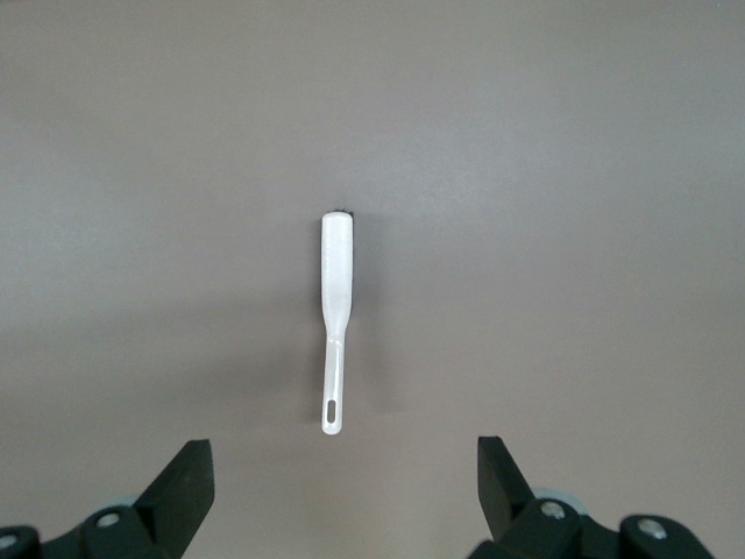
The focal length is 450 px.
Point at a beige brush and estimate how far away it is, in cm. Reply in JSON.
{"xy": [335, 315], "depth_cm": 56.5}
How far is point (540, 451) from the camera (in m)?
0.645
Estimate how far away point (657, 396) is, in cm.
63.8
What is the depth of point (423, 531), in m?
0.657
